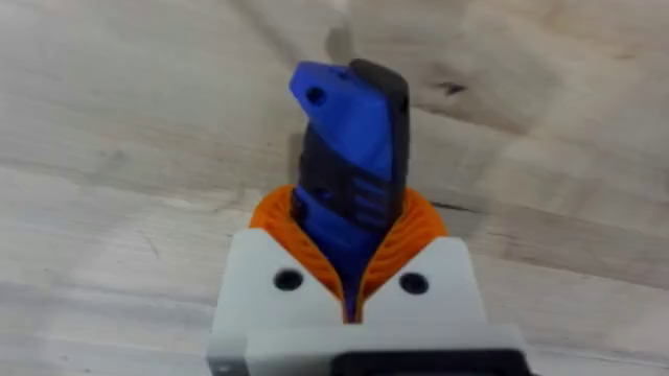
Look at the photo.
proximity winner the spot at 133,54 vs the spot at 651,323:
spot at 133,54
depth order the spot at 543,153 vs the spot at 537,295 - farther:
spot at 537,295
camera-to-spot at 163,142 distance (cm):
19.7
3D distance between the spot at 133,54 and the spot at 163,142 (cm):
4.4
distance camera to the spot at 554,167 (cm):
21.6
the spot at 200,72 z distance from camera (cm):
17.9
